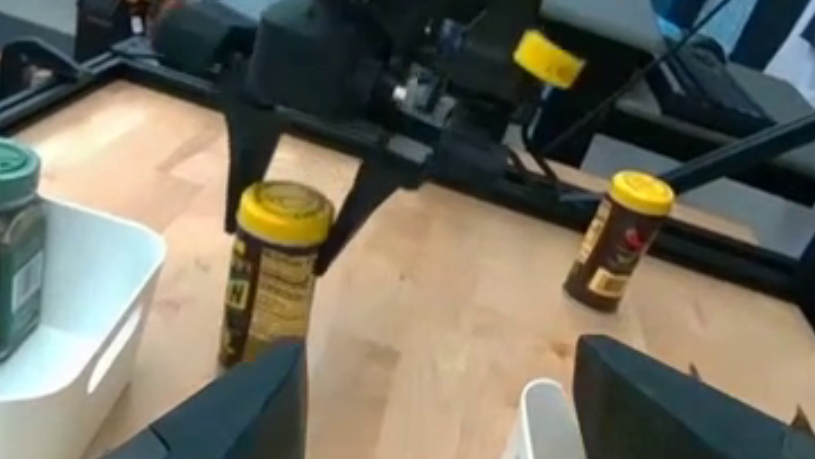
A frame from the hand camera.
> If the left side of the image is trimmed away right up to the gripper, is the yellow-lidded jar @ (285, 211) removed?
Yes
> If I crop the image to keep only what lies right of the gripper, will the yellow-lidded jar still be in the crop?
No
